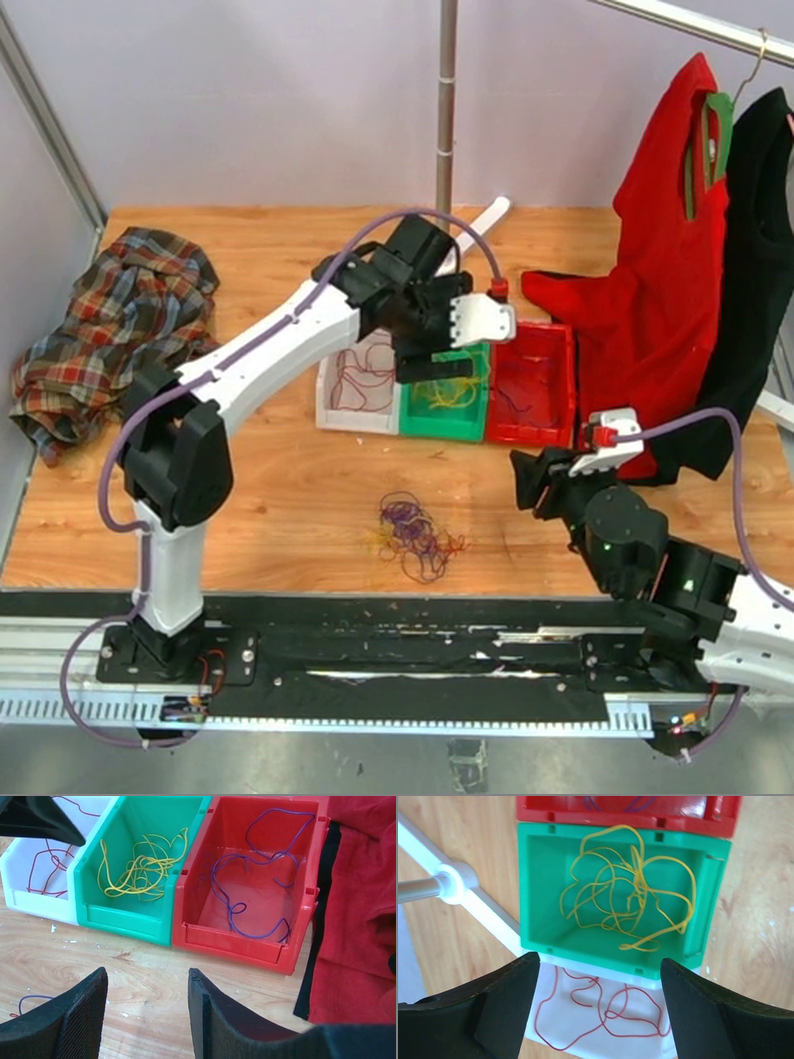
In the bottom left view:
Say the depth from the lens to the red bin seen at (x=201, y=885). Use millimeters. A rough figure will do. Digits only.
328
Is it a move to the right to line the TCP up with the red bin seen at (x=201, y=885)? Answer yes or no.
Yes
